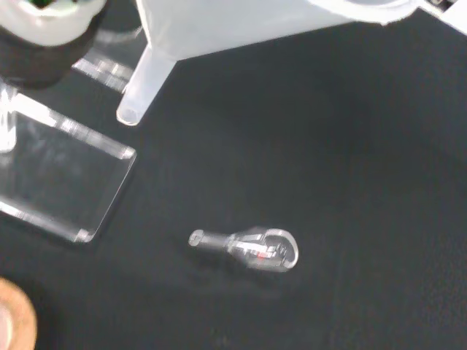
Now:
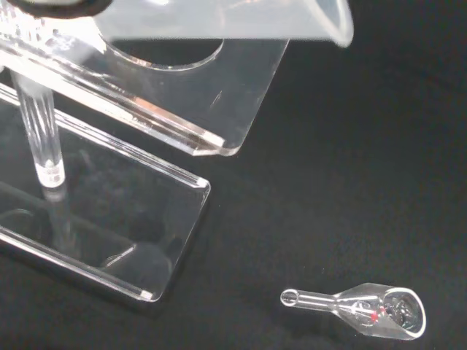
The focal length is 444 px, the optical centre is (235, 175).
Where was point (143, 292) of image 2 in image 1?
[78, 235]
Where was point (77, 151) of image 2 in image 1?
[26, 124]
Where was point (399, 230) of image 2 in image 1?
[283, 195]
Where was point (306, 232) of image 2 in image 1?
[211, 194]
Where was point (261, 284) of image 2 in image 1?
[174, 231]
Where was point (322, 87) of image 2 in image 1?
[228, 86]
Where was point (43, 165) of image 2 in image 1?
out of view
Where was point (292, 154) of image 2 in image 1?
[203, 136]
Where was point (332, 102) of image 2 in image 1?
[236, 98]
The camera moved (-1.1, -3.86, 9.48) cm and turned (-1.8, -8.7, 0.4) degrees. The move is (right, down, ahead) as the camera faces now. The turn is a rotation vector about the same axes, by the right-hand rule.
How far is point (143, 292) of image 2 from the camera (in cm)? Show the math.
Same point in image 1: (78, 235)
Lens distortion: small
With the camera's turn undone = (78, 235) rotated by (1.8, 8.7, -0.4) degrees = (151, 220)
Disparity in y = 220 - 292 = -72 px
Pixels from centre = 220 - 175 = 45 px
Depth = (focal length * move down - pixels from centre * move ahead) / disparity = (444 * (-3.86) - 45 * 9.48) / (-72) = (-1713.84 - 426.6) / (-72) = -2140.44 / (-72) = 29.7 cm
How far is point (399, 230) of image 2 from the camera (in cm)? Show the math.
Same point in image 1: (283, 195)
Lens distortion: small
With the camera's turn undone = (283, 195) rotated by (1.8, 8.7, -0.4) degrees = (353, 181)
Disparity in y = 181 - 230 = -49 px
Pixels from centre = 181 - 175 = 6 px
Depth = (focal length * move down - pixels from centre * move ahead) / disparity = (444 * (-3.86) - 6 * 9.48) / (-49) = (-1713.84 - 56.88) / (-49) = -1770.72 / (-49) = 36.1 cm
